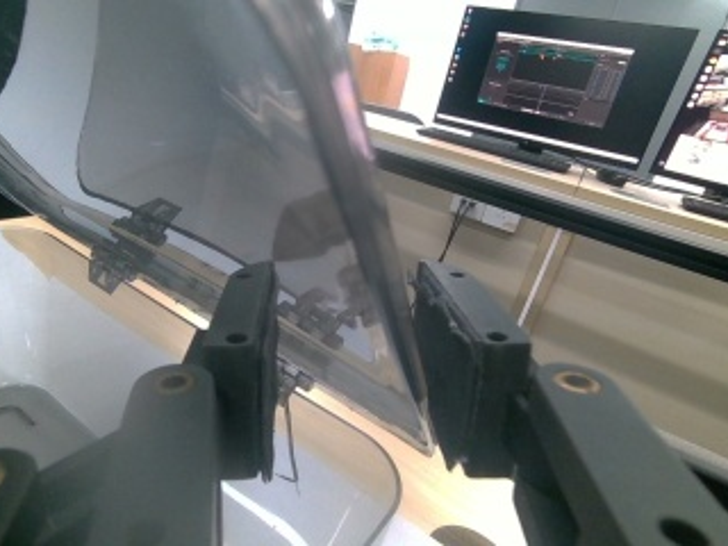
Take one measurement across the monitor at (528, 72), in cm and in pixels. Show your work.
Physical size: about 58.8 cm
Endpoints: (450, 56), (664, 100)
Apparent size = sqrt((664 - 450)^2 + (100 - 56)^2) = 218 px
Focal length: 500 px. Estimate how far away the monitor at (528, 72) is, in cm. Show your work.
Distance = focal length * physical size / apparent size = 500 * 58.8 / 218 = 134.9 cm
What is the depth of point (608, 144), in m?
1.357
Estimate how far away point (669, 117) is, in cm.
126.4
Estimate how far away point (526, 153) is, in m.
1.444
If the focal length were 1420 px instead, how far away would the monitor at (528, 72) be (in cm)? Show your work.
Distance = focal length * physical size / apparent size = 1420 * 58.8 / 218 = 383.0 cm
